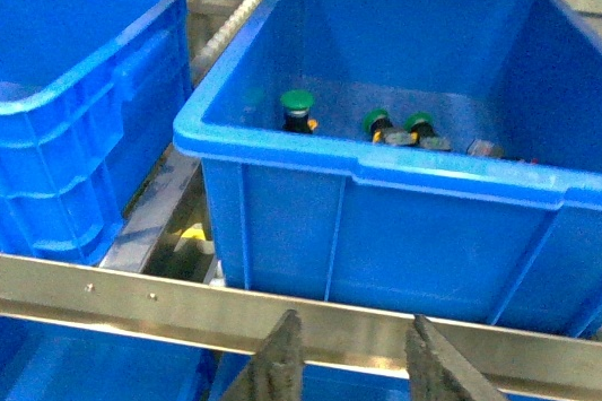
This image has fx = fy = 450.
Along the tool axis, the metal rail near (121, 287) sits beyond the tool tip by 20.7 cm.
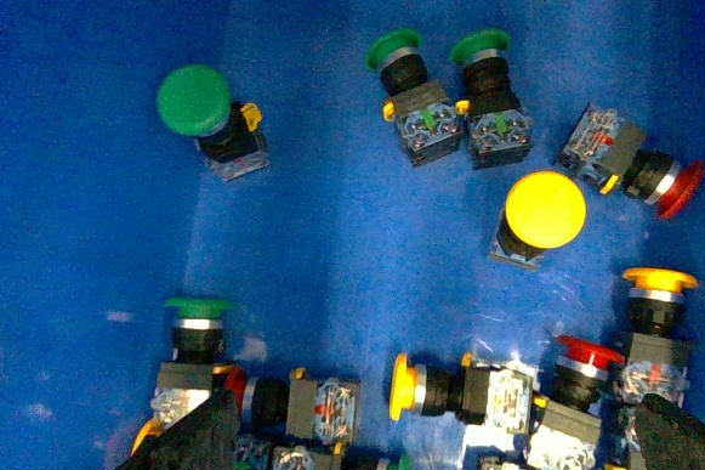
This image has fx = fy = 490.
Along the tool axis, the red cap near (682, 187) sits beyond the tool tip by 18.5 cm.
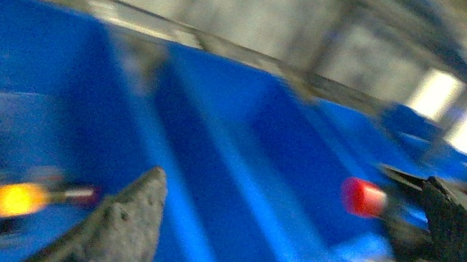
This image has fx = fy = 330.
Along the tool axis, the yellow button near (20, 198) sits beyond the tool tip by 17.8 cm.
